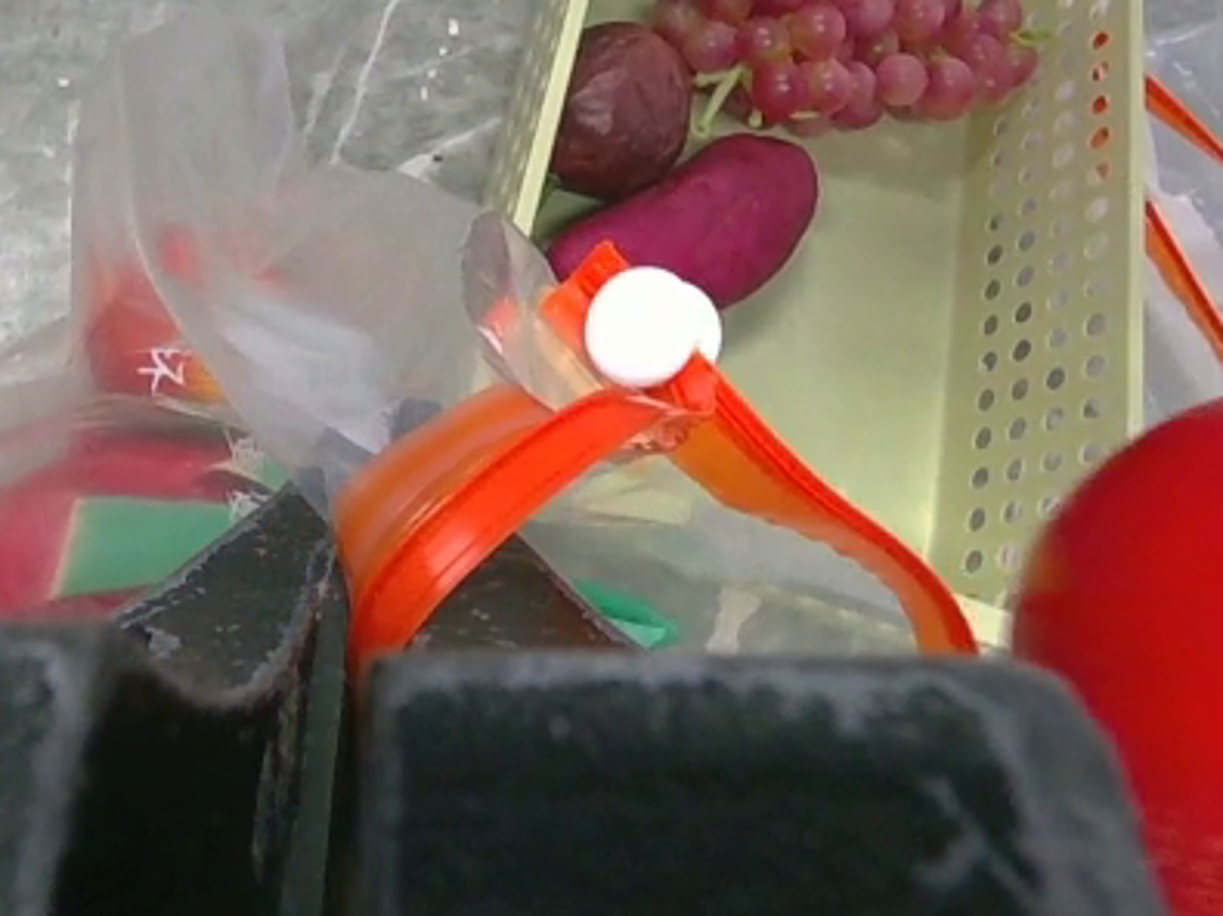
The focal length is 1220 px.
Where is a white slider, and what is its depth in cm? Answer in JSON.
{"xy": [654, 320], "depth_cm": 12.8}
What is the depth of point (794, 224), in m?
0.403
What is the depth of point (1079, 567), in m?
0.140
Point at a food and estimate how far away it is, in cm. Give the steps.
Location: (722, 218)
Edges: (663, 181), (733, 302)
Size in the image = √((733 - 663)² + (302 - 181)²) = 140 px
Physical size ≈ 4.5 cm
Distance from the camera = focal length × physical size / size in the image = 1220 × 4.5 / 140 = 39.2 cm
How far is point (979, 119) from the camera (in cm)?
49.1
